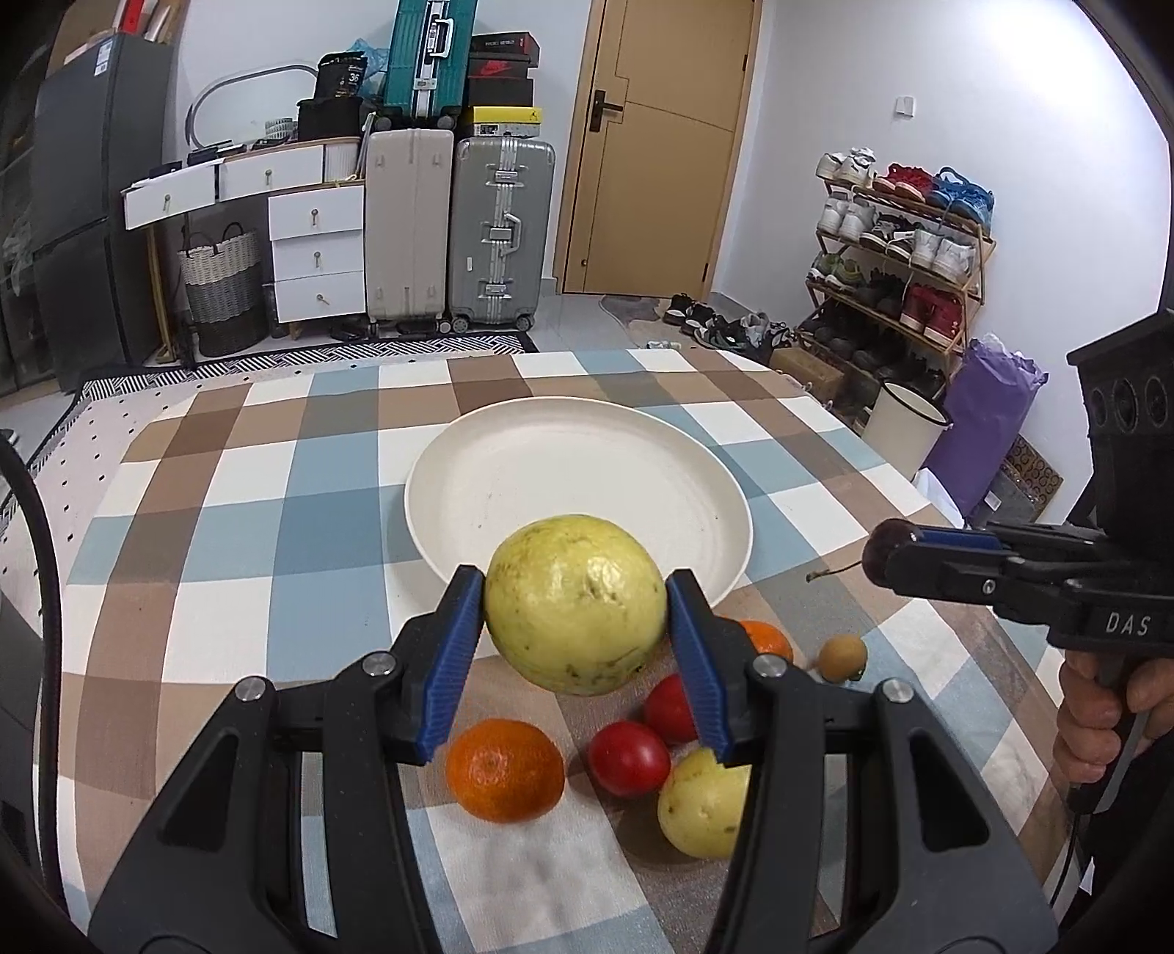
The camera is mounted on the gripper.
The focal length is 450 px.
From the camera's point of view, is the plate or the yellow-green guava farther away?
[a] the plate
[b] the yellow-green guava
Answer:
a
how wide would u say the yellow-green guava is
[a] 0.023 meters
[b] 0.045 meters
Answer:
b
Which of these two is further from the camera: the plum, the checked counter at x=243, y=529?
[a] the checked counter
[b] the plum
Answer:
a
